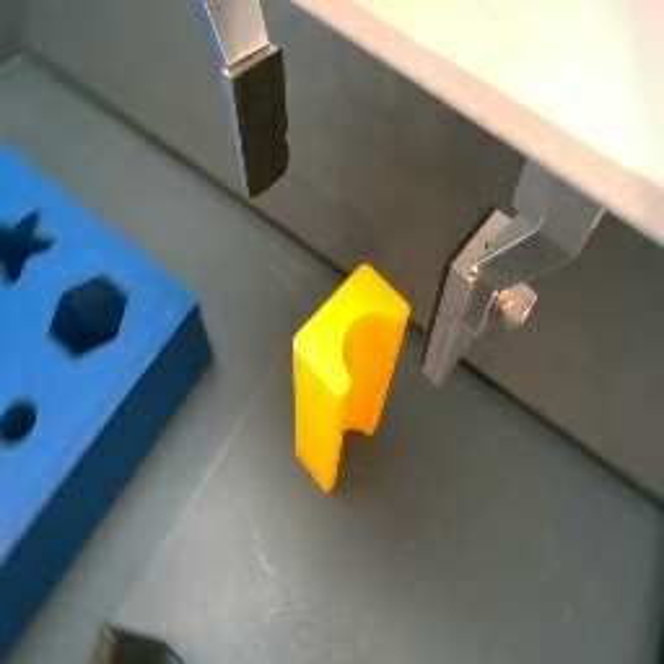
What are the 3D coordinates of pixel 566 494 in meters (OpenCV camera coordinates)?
(0.151, 0.076, 0.250)

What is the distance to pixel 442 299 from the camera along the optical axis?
130 mm

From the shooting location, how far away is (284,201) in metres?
0.32

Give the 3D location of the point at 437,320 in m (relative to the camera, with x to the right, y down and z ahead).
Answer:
(0.038, -0.003, 0.135)

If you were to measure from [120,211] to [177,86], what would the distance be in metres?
0.10

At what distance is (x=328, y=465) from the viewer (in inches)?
8.48

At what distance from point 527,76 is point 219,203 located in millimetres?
298

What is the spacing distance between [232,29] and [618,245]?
232mm

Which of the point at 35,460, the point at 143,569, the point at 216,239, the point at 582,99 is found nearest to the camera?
the point at 582,99

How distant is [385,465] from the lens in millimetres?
253

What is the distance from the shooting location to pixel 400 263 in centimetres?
28.7

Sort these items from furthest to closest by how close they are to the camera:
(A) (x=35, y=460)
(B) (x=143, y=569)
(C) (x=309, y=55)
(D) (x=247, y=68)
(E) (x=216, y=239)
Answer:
(E) (x=216, y=239), (C) (x=309, y=55), (B) (x=143, y=569), (A) (x=35, y=460), (D) (x=247, y=68)

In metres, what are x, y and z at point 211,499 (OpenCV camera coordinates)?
(-0.067, 0.075, 0.240)

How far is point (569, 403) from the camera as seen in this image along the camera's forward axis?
0.26 m

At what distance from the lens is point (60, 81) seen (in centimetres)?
39.9

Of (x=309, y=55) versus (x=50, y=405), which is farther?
(x=309, y=55)

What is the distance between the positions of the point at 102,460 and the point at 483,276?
0.20m

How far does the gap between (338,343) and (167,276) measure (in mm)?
128

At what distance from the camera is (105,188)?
1.122 ft

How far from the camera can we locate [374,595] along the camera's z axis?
0.22 m

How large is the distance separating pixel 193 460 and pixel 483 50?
228 millimetres

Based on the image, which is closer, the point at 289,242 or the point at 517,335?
the point at 517,335
